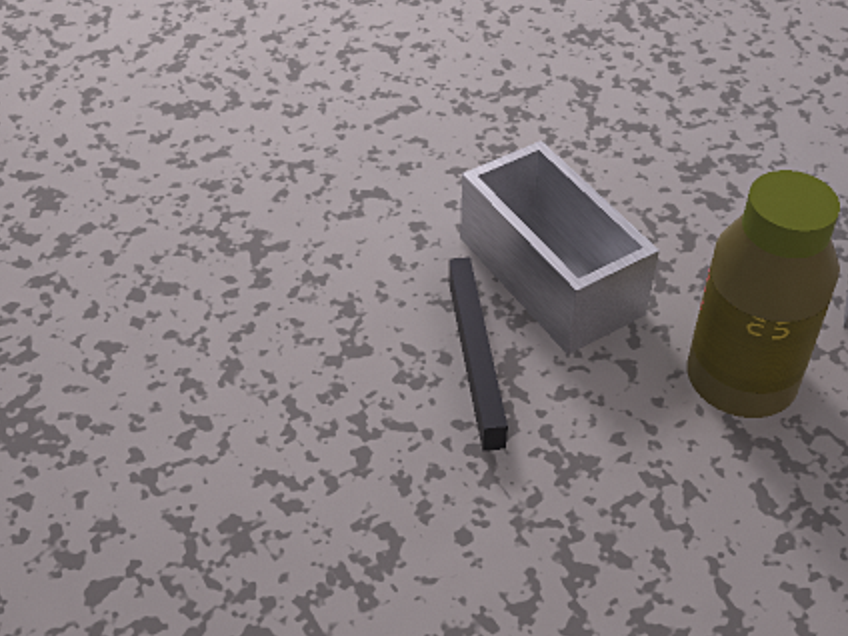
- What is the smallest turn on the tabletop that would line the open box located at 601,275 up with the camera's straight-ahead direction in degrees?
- 33 deg
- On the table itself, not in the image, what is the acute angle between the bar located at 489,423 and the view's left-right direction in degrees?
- 82 deg
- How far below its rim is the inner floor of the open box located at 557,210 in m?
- 0.033 metres
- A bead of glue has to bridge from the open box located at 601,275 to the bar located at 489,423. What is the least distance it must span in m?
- 0.010 metres
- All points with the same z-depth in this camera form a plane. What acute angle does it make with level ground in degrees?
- 42 deg
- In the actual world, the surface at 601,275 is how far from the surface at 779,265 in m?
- 0.073 metres
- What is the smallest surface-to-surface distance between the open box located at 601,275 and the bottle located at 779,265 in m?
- 0.024 metres
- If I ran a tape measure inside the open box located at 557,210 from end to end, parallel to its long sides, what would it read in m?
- 0.068 metres
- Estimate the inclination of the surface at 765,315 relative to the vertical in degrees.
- 1 deg
